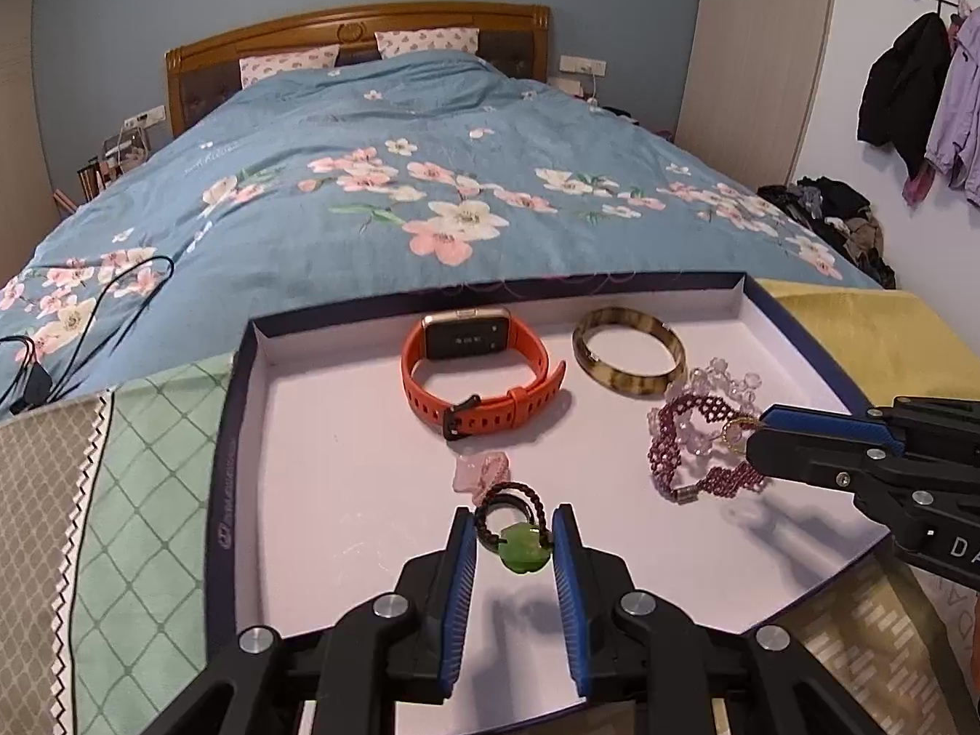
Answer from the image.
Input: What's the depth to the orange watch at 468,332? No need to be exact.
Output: 21 cm
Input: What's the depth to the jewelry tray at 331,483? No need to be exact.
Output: 17 cm
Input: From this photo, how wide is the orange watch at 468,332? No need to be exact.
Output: 7 cm
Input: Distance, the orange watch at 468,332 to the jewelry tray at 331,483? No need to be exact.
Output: 9 cm
